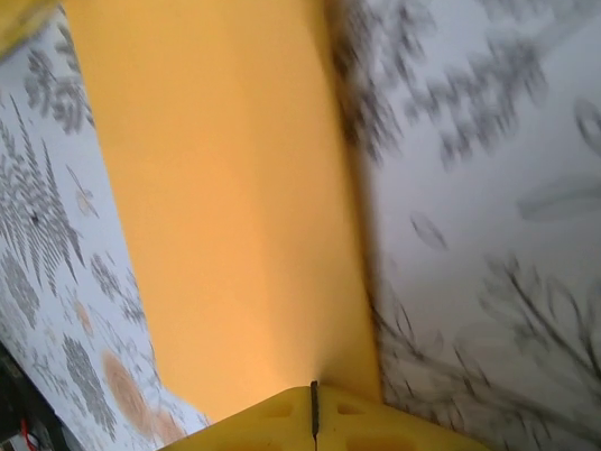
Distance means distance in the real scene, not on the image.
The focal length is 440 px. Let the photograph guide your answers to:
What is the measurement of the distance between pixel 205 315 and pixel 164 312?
0.025 metres

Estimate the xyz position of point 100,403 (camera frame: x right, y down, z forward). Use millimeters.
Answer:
(-107, 95, 231)

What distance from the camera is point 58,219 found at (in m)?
0.179

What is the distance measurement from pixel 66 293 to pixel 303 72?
0.185 meters

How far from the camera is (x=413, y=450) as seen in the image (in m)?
0.067

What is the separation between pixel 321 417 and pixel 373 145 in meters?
0.046

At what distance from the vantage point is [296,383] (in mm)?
96

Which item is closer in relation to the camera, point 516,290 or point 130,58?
point 516,290

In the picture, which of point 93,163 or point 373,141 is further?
point 93,163

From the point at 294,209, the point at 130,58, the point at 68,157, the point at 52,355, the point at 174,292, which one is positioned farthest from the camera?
the point at 52,355

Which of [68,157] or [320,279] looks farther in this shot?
[68,157]

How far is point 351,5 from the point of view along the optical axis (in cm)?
6.0

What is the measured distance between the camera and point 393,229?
67mm

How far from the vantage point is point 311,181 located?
0.074m

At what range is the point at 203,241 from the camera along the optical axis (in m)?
0.104

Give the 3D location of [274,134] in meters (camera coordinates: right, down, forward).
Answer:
(-0.005, -0.016, 0.076)

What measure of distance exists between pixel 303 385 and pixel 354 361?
0.064 ft

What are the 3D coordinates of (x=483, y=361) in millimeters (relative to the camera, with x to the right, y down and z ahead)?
(27, 20, 62)

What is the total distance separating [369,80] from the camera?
0.062 meters

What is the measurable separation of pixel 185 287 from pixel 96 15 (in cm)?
7.1

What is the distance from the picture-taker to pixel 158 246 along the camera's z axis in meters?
0.122

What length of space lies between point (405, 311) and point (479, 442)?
0.90 inches

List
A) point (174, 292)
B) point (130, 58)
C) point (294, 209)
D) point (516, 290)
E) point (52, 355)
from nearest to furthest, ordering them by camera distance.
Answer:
point (516, 290) → point (294, 209) → point (130, 58) → point (174, 292) → point (52, 355)
